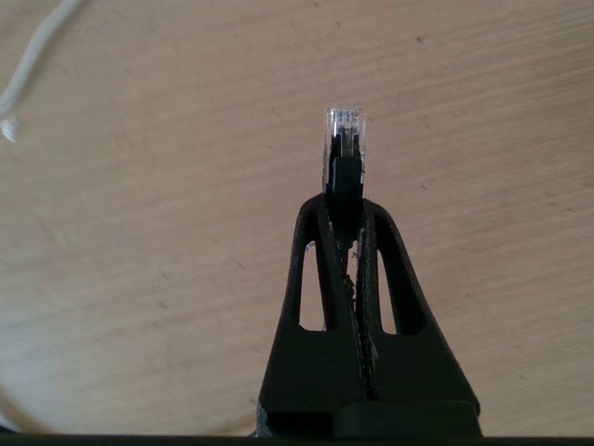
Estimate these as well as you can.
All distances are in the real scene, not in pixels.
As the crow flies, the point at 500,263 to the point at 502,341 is 4.2 centimeters.
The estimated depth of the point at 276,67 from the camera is 22.3 centimeters.
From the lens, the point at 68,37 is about 22.7 centimeters away.
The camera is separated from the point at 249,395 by 21.5 centimeters.
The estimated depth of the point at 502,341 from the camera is 20.9 centimeters.
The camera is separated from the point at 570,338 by 20.7 centimeters.
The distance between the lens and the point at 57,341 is 22.4 centimeters.
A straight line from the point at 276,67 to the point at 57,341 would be 19.5 centimeters long.
